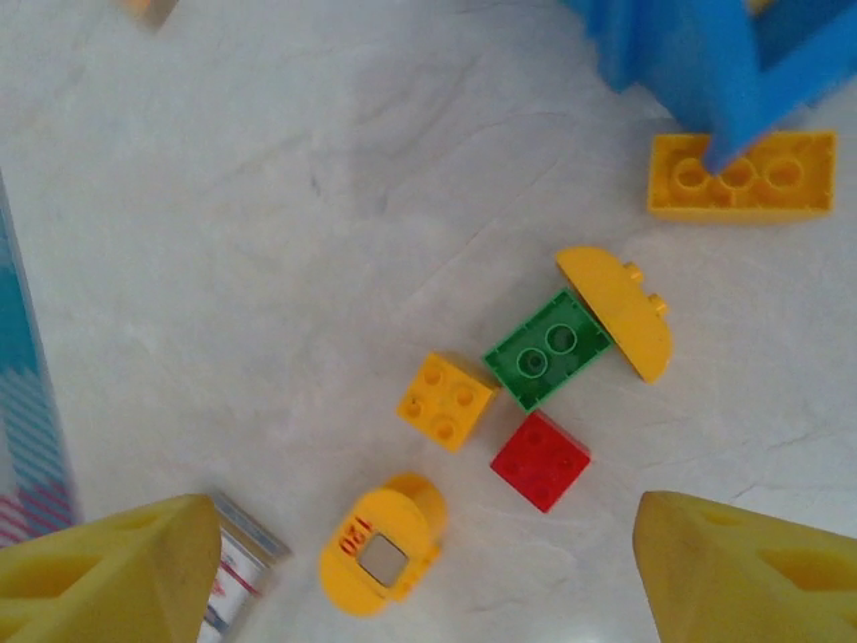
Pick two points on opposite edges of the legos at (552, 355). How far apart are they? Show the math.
Physical size ≈ 2.9 cm
Opposite edges: (525, 323), (570, 376)
Size in the image = √((570 − 525)² + (376 − 323)²) = 70 px
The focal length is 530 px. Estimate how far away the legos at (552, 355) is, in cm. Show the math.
Distance from the camera = focal length × physical size / size in the image = 530 × 2.9 / 70 = 22.0 cm
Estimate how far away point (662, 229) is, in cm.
23.1
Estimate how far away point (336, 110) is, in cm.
28.5
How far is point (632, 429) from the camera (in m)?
0.232
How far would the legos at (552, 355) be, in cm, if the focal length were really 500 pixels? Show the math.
Distance from the camera = focal length × physical size / size in the image = 500 × 2.9 / 70 = 20.7 cm
